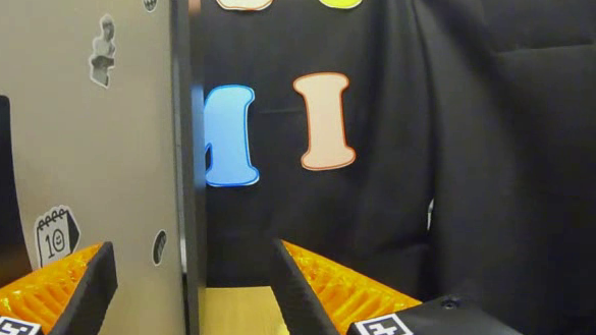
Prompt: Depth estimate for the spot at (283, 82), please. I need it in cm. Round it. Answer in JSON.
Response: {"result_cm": 83}

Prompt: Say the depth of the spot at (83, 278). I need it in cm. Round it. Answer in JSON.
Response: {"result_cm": 10}

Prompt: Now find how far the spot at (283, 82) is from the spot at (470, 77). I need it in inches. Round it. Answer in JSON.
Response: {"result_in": 21}

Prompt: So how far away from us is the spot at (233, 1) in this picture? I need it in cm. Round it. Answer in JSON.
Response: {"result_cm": 76}

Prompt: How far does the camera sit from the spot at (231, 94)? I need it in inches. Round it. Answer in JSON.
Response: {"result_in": 30}

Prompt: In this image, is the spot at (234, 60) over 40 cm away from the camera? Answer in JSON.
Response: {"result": true}

